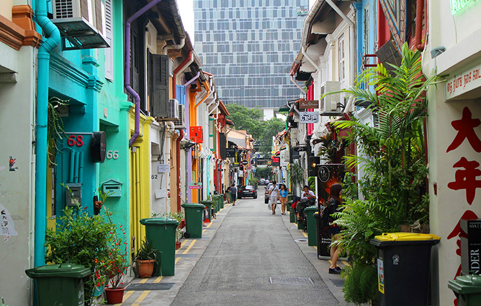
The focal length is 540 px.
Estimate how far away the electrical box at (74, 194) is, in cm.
819.5
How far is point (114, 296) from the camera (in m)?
8.71
